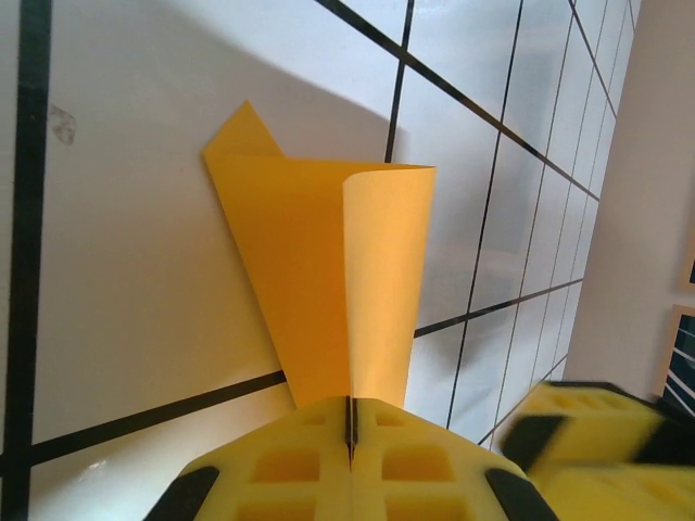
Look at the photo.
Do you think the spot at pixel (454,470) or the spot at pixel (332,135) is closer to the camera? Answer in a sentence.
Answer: Looking at the spot at pixel (454,470) and the spot at pixel (332,135), the camera sits closer to the spot at pixel (454,470).
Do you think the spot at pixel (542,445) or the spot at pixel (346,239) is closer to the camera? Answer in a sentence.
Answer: Looking at the spot at pixel (542,445) and the spot at pixel (346,239), the camera sits closer to the spot at pixel (346,239).
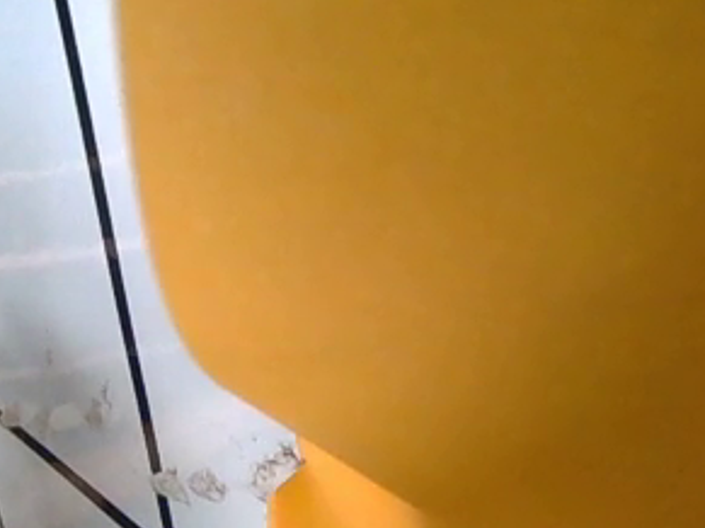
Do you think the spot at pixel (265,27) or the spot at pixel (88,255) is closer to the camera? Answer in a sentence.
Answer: Looking at the spot at pixel (265,27) and the spot at pixel (88,255), the camera sits closer to the spot at pixel (265,27).
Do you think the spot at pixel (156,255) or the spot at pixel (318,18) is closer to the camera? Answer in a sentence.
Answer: Looking at the spot at pixel (156,255) and the spot at pixel (318,18), the camera sits closer to the spot at pixel (318,18).
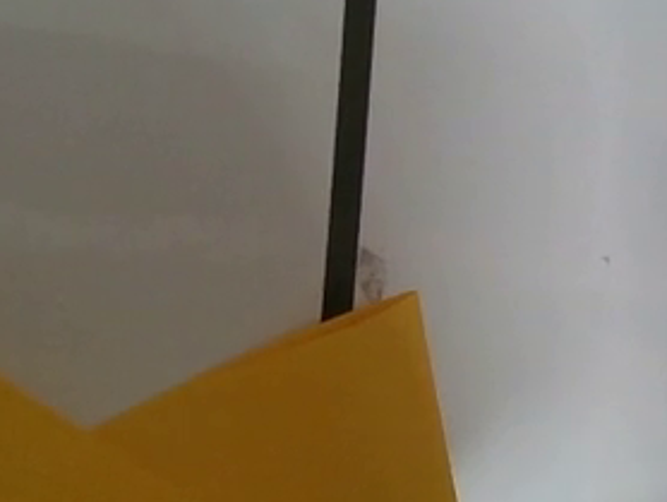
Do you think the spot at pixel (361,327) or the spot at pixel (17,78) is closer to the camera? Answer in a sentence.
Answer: Looking at the spot at pixel (361,327) and the spot at pixel (17,78), the camera sits closer to the spot at pixel (17,78).
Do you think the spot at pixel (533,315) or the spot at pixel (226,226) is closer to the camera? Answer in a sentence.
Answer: Looking at the spot at pixel (533,315) and the spot at pixel (226,226), the camera sits closer to the spot at pixel (226,226).
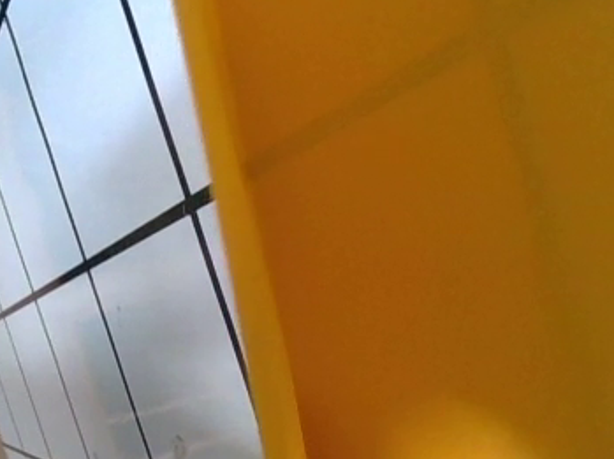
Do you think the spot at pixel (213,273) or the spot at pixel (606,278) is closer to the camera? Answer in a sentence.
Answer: Looking at the spot at pixel (213,273) and the spot at pixel (606,278), the camera sits closer to the spot at pixel (606,278).
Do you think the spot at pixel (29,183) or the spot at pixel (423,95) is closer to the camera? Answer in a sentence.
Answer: Looking at the spot at pixel (29,183) and the spot at pixel (423,95), the camera sits closer to the spot at pixel (423,95).
